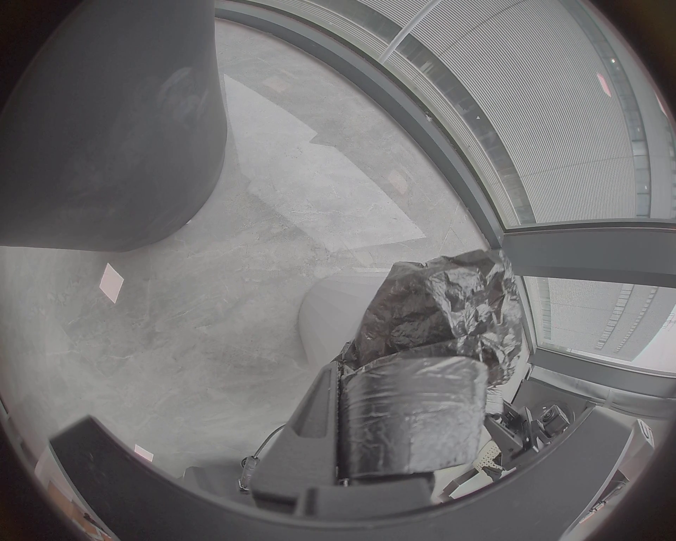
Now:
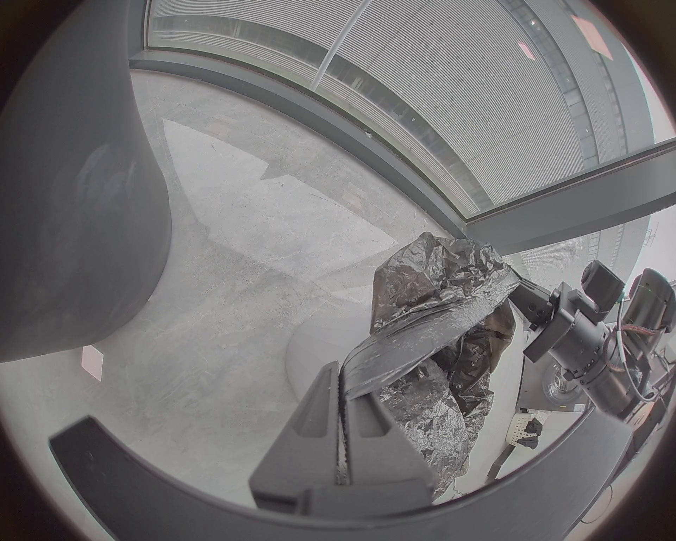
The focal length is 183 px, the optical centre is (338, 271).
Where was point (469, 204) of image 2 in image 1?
[512, 217]
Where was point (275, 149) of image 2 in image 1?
[334, 111]
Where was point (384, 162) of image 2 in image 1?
[438, 149]
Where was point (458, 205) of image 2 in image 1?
[501, 214]
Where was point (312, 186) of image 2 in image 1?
[363, 154]
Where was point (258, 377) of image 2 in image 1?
[270, 316]
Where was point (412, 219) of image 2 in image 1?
[453, 212]
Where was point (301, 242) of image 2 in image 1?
[341, 203]
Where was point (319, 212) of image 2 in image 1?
[364, 180]
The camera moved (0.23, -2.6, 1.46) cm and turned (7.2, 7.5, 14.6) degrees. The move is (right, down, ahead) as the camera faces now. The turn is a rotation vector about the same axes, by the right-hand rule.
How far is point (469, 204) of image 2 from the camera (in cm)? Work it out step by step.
Same point in image 1: (512, 217)
Lens distortion: too large to triangulate
Estimated depth ≈ 56.3 cm
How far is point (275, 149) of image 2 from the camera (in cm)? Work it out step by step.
Same point in image 1: (334, 111)
Lens distortion: too large to triangulate
Estimated depth ≈ 33.5 cm
